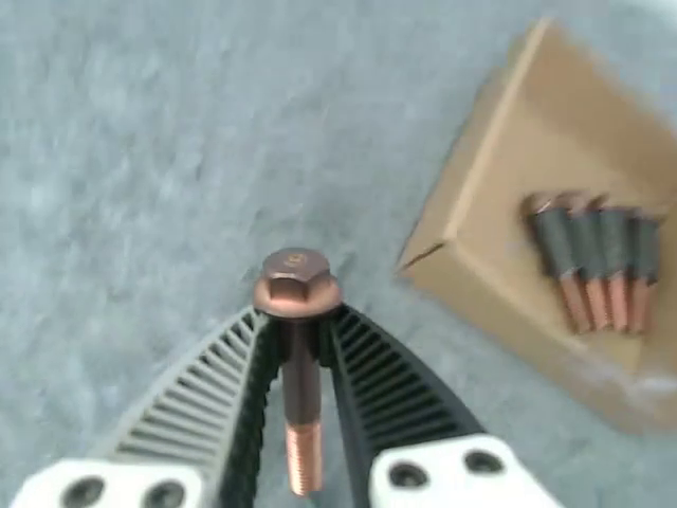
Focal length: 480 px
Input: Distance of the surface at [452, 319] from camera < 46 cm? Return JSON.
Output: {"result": true}
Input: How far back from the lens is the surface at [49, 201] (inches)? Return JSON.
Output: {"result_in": 6.5}
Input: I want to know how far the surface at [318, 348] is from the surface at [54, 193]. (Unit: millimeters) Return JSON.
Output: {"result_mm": 115}
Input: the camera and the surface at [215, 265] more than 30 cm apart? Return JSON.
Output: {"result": false}
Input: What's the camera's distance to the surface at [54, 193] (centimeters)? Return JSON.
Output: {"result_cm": 16.7}
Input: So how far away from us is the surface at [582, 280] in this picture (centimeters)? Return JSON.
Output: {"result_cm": 22.2}
